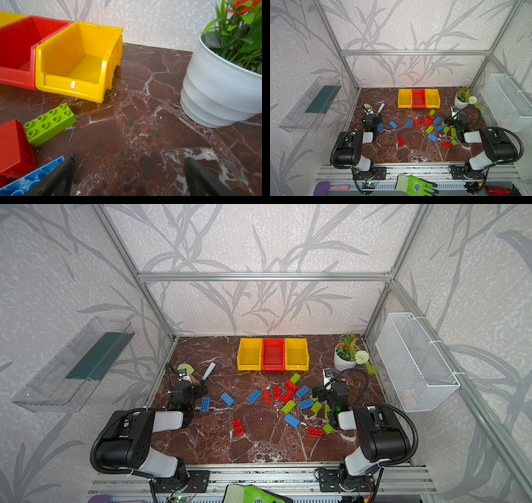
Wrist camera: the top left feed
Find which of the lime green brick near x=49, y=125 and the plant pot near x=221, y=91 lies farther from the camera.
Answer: The lime green brick.
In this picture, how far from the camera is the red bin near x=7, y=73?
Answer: 192 mm.
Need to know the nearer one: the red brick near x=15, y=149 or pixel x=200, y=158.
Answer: The red brick near x=15, y=149.
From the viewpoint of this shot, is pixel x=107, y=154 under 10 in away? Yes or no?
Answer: Yes.
